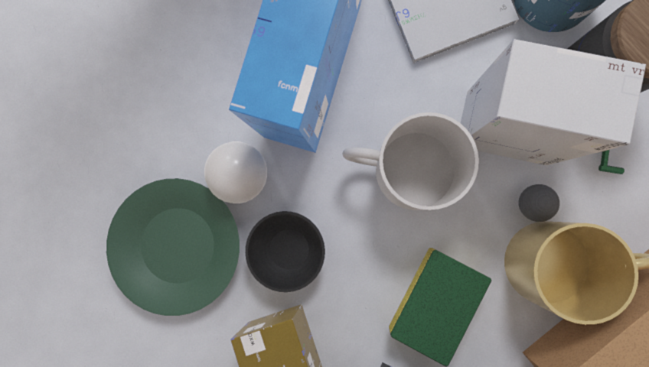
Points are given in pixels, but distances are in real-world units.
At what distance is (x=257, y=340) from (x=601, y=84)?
0.370 metres

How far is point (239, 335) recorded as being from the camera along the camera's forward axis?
470mm

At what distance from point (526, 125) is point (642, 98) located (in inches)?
9.61

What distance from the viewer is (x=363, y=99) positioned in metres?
0.545

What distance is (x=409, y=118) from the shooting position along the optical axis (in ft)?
1.442

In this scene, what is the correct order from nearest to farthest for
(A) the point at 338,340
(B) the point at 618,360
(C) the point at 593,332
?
(B) the point at 618,360, (C) the point at 593,332, (A) the point at 338,340

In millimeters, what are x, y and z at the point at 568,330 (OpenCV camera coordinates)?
(247, 149, 486)

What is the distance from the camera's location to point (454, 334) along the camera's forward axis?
19.15 inches

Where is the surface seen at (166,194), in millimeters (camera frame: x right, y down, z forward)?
(-179, 13, 543)

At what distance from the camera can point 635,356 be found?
1.365 feet

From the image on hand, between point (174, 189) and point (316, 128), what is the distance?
0.179 m

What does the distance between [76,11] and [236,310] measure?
0.406 meters

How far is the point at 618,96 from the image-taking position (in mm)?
365

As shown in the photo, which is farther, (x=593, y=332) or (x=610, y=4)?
(x=610, y=4)

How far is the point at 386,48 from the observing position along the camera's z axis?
1.795ft

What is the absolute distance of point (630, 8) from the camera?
1.318ft

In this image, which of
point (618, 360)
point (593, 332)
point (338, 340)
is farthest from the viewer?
point (338, 340)

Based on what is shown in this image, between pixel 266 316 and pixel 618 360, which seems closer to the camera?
pixel 618 360

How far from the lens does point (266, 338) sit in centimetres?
46.1

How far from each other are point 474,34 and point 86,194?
0.479m

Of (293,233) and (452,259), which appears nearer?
(452,259)

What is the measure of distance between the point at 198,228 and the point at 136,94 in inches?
6.92

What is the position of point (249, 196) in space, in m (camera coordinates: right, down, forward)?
(-0.078, 0.013, 0.503)
